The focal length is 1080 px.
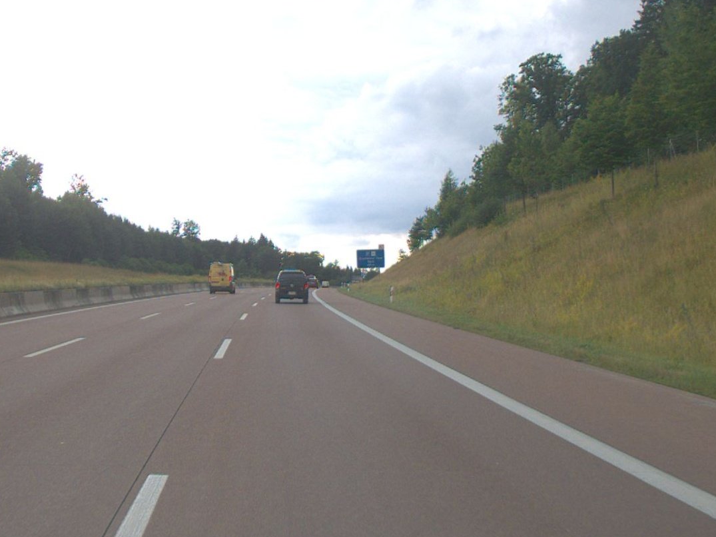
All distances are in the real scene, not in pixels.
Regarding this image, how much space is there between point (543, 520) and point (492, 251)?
59.8 metres

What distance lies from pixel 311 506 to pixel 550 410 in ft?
19.9

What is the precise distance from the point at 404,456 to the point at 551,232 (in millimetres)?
51631

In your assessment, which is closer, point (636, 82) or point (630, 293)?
point (630, 293)

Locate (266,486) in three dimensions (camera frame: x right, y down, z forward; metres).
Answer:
(-0.67, 1.52, 7.85)

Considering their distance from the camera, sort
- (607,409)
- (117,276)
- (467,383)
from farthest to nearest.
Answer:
(117,276)
(467,383)
(607,409)

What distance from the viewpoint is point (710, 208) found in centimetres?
3963

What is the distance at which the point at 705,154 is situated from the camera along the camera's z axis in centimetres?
5580

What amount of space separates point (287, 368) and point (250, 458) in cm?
874

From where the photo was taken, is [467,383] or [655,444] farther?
[467,383]

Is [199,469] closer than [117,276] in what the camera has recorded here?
Yes

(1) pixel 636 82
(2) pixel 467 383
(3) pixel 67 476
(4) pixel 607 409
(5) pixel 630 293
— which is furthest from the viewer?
(1) pixel 636 82

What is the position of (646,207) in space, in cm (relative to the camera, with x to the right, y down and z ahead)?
(1266, -257, 4881)

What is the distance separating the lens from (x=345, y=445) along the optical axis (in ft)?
32.0

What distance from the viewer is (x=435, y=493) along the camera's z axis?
25.6 feet

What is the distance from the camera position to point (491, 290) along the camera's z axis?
46.9m

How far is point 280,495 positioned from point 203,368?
10.3 m

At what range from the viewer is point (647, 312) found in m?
28.4

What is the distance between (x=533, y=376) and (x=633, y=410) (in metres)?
4.15

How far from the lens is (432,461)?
9049 mm

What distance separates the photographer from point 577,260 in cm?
4410

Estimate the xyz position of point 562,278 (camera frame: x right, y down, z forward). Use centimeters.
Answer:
(751, 37, 4055)

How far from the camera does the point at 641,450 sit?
984 cm
